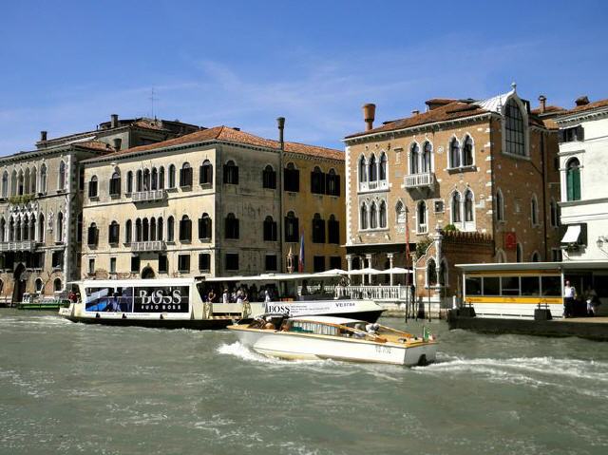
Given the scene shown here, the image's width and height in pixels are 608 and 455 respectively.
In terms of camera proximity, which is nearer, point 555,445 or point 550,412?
point 555,445

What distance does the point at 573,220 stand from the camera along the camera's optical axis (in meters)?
32.3

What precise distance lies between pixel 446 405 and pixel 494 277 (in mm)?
15803

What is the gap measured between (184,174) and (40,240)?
46.2ft

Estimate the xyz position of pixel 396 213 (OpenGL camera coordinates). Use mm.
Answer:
(4595, 707, -37938)

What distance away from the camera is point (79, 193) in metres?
48.2

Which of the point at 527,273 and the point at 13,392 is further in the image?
the point at 527,273

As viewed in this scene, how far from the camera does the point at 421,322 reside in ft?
105

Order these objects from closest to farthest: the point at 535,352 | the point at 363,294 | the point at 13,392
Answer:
the point at 13,392, the point at 535,352, the point at 363,294

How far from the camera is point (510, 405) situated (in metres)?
13.6

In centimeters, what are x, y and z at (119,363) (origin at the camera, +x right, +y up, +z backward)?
(-486, -357, -2012)

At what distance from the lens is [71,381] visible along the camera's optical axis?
17109 millimetres

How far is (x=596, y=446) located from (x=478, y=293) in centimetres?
1851

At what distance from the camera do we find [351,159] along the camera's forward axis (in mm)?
40281

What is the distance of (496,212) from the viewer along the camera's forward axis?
3506 centimetres

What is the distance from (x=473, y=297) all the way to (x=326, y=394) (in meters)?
15.6

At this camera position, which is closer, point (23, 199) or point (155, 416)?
point (155, 416)

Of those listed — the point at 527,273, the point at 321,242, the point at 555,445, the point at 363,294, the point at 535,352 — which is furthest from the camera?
the point at 321,242

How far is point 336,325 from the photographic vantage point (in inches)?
759

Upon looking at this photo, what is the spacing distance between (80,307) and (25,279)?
1771cm

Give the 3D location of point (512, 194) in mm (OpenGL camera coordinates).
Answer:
(9858, 1572, -36156)

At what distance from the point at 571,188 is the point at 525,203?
4456mm

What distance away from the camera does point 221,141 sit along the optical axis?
4000cm
